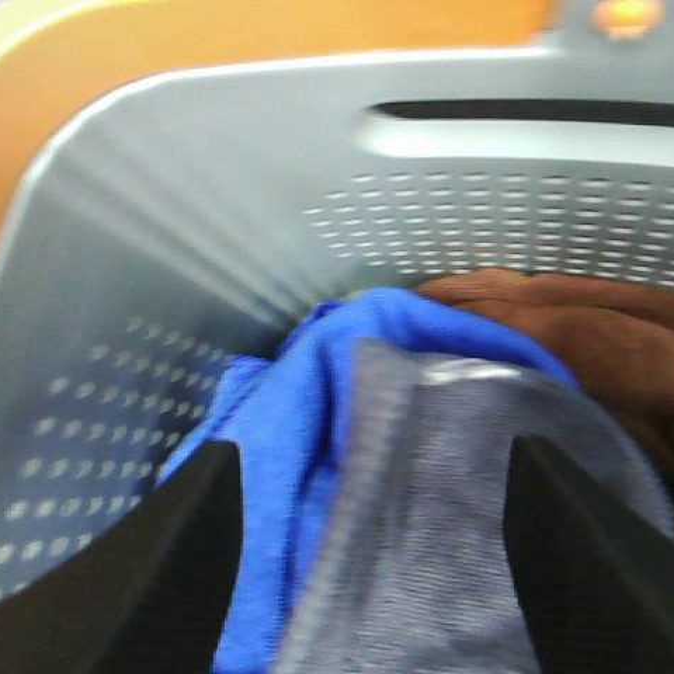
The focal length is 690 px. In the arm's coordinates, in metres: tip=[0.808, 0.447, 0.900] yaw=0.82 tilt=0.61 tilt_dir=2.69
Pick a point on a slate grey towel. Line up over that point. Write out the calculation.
Slate grey towel: pixel (445, 520)
Spot straight below the gripper: (417, 479)
Gap right in the image ≈ 0.007 m
Gap up in the image ≈ -0.011 m
Image right, in the arm's axes = (cos(yaw), sin(yaw)) = (cos(0.82), sin(0.82)) = (0.682, 0.731)
Image up, in the arm's axes = (-sin(yaw), cos(yaw)) = (-0.731, 0.682)
Move = gap right · image right + gap up · image up = 0.007 · (0.682, 0.731) + (-0.011) · (-0.731, 0.682) = (0.013, -0.002) m
New position = tip + move = (0.808, 0.447) + (0.013, -0.002) = (0.821, 0.445) m
Distance to move = √(0.013² + (-0.002)²) = 0.013 m
Lined up already (within 0.02 m)? 0.013 < 0.02, so yes
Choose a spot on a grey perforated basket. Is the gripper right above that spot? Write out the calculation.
Grey perforated basket: pixel (207, 211)
Spot straight below the gripper: (417, 479)
Gap right in the image ≈ -0.053 m
Gap up in the image ≈ 0.068 m
Image right, in the arm's axes = (cos(yaw), sin(yaw)) = (cos(0.82), sin(0.82)) = (0.682, 0.731)
Image up, in the arm's axes = (-sin(yaw), cos(yaw)) = (-0.731, 0.682)
Move = gap right · image right + gap up · image up = -0.053 · (0.682, 0.731) + 0.068 · (-0.731, 0.682) = (-0.086, 0.008) m
New position = tip + move = (0.808, 0.447) + (-0.086, 0.008) = (0.722, 0.455) m
Distance to move = √((-0.086)² + 0.008²) = 0.086 m
Lined up (within 0.02 m)? 0.086 ≥ 0.02, so no
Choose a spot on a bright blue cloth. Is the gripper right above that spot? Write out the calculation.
Bright blue cloth: pixel (333, 353)
Spot straight below the gripper: (417, 479)
Gap right in the image ≈ -0.025 m
Gap up in the image ≈ 0.036 m
Image right, in the arm's axes = (cos(yaw), sin(yaw)) = (cos(0.82), sin(0.82)) = (0.682, 0.731)
Image up, in the arm's axes = (-sin(yaw), cos(yaw)) = (-0.731, 0.682)
Move = gap right · image right + gap up · image up = -0.025 · (0.682, 0.731) + 0.036 · (-0.731, 0.682) = (-0.043, 0.006) m
New position = tip + move = (0.808, 0.447) + (-0.043, 0.006) = (0.765, 0.453) m
Distance to move = √((-0.043)² + 0.006²) = 0.043 m
Lined up (within 0.02 m)? 0.043 ≥ 0.02, so no
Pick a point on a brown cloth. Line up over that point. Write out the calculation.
Brown cloth: pixel (655, 364)
Spot straight below the gripper: (417, 479)
Gap right in the image ≈ 0.071 m
Gap up in the image ≈ 0.036 m
Image right, in the arm's axes = (cos(yaw), sin(yaw)) = (cos(0.82), sin(0.82)) = (0.682, 0.731)
Image up, in the arm's axes = (-sin(yaw), cos(yaw)) = (-0.731, 0.682)
Move = gap right · image right + gap up · image up = 0.071 · (0.682, 0.731) + 0.036 · (-0.731, 0.682) = (0.022, 0.076) m
New position = tip + move = (0.808, 0.447) + (0.022, 0.076) = (0.830, 0.523) m
Distance to move = √(0.022² + 0.076²) = 0.079 m
Lined up already (within 0.02 m)? 0.079 ≥ 0.02, so no
